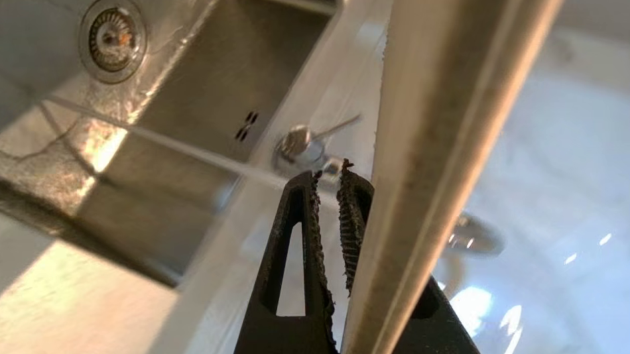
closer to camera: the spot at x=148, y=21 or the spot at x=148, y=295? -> The spot at x=148, y=295
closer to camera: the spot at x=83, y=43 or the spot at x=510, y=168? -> The spot at x=83, y=43
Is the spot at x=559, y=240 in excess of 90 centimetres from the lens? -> No
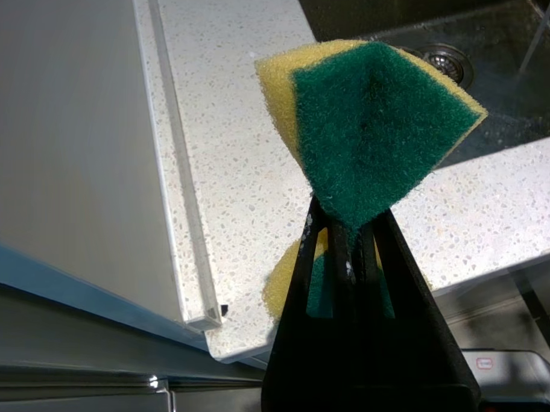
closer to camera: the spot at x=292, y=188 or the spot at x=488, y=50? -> The spot at x=292, y=188
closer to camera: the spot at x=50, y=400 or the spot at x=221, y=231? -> The spot at x=50, y=400
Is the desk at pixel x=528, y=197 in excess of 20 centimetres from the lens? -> Yes
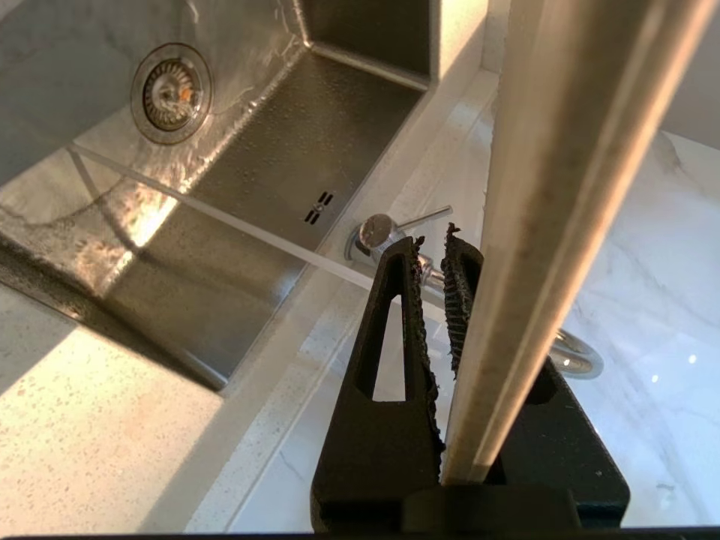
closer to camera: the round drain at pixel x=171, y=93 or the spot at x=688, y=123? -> The round drain at pixel x=171, y=93
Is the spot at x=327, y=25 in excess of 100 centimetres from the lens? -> No
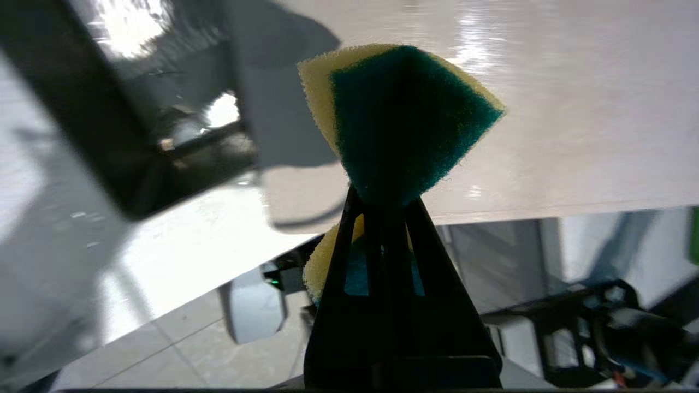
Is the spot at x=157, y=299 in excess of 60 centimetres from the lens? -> No
